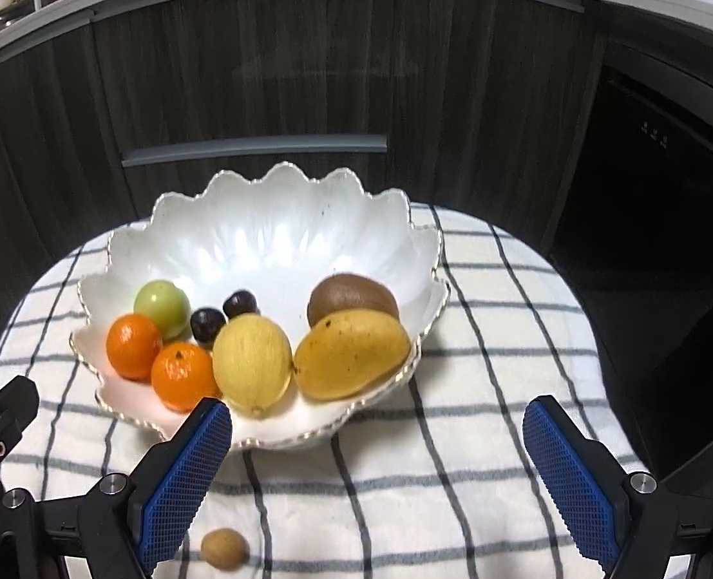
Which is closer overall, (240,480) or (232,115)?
(240,480)

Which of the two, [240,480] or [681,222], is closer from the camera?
[240,480]

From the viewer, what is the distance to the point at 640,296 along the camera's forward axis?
1.783 ft

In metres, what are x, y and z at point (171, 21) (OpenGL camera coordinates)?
(-0.350, 0.492, -0.554)

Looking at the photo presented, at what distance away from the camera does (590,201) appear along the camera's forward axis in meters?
0.682

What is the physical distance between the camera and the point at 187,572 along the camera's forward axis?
0.584 ft

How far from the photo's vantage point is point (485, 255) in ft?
1.277

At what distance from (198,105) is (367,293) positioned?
2.086ft

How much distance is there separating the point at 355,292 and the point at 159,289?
0.152 meters

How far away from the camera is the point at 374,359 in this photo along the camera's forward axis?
231mm

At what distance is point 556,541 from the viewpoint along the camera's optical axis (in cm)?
18.8

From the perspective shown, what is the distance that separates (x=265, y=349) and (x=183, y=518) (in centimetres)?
16.4

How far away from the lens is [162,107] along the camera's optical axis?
675mm

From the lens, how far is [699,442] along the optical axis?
369 mm

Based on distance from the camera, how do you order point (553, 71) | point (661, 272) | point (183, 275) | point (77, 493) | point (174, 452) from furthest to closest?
point (553, 71) → point (661, 272) → point (183, 275) → point (77, 493) → point (174, 452)

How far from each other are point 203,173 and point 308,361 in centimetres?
68.3

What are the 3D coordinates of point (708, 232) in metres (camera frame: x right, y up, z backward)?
(0.461, 0.076, -0.367)

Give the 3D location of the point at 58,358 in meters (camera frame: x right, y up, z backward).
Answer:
(-0.277, -0.063, -0.288)

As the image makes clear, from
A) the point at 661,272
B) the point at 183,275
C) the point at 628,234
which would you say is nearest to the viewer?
the point at 183,275

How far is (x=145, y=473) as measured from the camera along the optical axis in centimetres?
7.4

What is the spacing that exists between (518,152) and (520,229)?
0.669 feet

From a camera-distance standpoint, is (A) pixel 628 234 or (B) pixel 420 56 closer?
(A) pixel 628 234

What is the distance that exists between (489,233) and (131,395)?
0.374m
